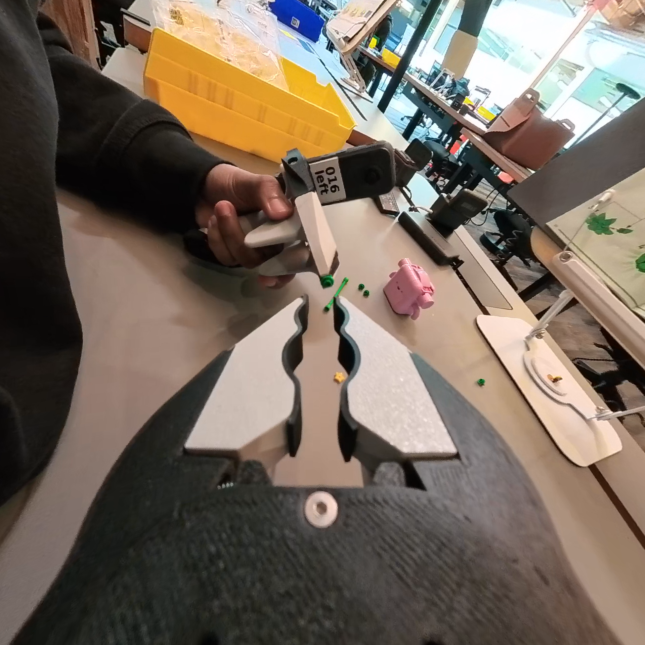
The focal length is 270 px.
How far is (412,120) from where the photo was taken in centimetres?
281.4

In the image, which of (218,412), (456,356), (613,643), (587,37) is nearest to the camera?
(613,643)

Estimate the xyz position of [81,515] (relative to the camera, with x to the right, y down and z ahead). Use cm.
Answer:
(-12.4, 9.9, 13.9)

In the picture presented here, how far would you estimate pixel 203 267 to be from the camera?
0.266m

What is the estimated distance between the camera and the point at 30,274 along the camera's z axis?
0.452 feet

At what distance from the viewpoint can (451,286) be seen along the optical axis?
1.537 ft

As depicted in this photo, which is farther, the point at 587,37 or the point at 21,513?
the point at 587,37

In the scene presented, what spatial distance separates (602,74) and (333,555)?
738.7cm

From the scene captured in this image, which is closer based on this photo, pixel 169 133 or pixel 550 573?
pixel 550 573

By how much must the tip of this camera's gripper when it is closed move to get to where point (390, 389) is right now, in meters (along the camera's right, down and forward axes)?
(0.020, 0.034, -0.073)

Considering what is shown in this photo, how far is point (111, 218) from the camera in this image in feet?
0.838

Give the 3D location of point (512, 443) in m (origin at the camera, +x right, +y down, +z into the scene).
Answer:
(0.211, 0.134, 0.300)

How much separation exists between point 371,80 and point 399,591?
5.214 metres

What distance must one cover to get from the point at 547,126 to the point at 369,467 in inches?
100.62

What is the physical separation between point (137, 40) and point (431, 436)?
79.3cm

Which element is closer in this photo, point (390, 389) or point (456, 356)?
point (390, 389)

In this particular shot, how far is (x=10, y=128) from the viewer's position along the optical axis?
12.3 centimetres

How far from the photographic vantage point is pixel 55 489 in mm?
140

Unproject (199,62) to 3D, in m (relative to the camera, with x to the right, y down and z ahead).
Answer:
(-0.155, -0.326, 0.340)

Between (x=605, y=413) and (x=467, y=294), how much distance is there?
241 mm

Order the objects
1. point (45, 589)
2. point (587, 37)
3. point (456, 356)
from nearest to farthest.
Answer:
point (45, 589)
point (456, 356)
point (587, 37)

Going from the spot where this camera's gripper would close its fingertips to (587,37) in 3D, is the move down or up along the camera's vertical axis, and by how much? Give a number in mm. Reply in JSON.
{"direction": "up", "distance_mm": 4668}

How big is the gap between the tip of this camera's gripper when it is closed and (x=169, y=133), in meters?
0.219

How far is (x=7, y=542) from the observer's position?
124 millimetres

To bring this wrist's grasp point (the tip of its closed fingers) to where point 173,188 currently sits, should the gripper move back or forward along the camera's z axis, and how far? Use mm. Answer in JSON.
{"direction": "forward", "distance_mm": 85}

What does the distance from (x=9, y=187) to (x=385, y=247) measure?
41.8 centimetres

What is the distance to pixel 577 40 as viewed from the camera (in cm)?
453.6
